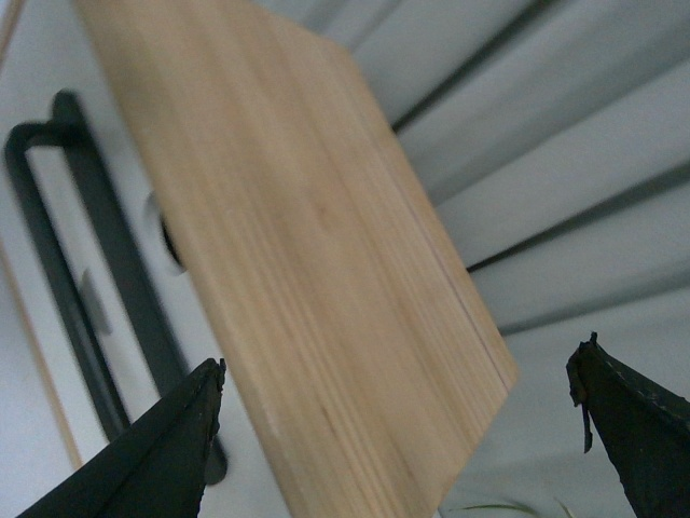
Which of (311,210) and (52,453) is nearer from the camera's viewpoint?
(311,210)

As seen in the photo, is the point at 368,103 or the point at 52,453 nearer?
the point at 52,453

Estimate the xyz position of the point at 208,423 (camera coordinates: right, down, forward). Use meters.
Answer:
(-0.029, 0.034, 0.091)

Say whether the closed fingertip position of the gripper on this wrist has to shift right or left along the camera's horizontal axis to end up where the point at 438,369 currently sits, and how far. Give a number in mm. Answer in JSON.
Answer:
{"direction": "right", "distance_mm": 51}

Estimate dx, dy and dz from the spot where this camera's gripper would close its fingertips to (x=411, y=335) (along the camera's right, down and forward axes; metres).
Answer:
(0.033, 0.022, 0.168)

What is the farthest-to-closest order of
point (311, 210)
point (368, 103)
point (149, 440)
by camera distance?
point (368, 103), point (311, 210), point (149, 440)

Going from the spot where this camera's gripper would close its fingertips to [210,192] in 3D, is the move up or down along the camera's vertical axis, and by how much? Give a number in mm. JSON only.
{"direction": "up", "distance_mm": 57}

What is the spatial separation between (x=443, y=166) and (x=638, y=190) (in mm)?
167

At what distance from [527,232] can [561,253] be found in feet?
0.11

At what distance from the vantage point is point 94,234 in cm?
21.1

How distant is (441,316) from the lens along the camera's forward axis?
30.9 centimetres

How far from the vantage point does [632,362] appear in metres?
0.36

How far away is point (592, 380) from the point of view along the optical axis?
9.4cm

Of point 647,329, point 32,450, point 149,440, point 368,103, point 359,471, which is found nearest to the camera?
point 149,440

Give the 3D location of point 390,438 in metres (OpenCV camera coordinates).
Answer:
(0.022, 0.085, 0.210)

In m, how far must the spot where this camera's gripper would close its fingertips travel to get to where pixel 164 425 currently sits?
0.05

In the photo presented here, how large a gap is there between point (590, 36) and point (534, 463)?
395 millimetres

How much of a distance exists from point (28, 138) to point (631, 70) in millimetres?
383

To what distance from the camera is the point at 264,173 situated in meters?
0.24

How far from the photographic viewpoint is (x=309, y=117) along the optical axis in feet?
1.04

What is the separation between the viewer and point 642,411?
7.9 cm

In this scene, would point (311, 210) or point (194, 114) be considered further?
point (311, 210)

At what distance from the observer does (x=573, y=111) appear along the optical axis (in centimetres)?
34.2

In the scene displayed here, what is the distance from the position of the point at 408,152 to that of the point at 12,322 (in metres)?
0.37

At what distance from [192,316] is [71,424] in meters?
0.18

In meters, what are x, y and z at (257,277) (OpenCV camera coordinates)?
(-0.041, 0.006, 0.199)

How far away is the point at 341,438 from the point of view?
18.7cm
